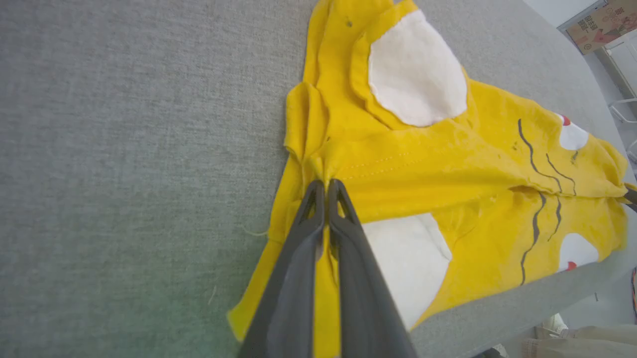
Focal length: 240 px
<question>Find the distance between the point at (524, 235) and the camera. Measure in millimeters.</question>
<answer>about 175 millimeters</answer>
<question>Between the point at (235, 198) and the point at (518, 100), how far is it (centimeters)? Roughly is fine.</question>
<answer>about 23 centimeters</answer>
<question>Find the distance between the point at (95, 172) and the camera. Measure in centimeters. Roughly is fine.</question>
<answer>about 9 centimeters</answer>
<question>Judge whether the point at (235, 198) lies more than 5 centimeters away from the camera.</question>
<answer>yes</answer>
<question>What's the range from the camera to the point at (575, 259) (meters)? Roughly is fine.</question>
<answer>about 0.21 meters</answer>
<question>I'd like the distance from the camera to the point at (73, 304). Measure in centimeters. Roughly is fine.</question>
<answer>about 8 centimeters</answer>
